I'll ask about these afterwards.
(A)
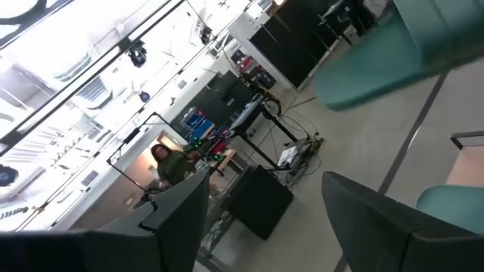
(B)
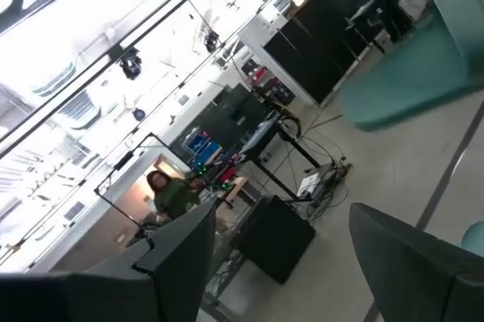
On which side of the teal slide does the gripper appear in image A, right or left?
left
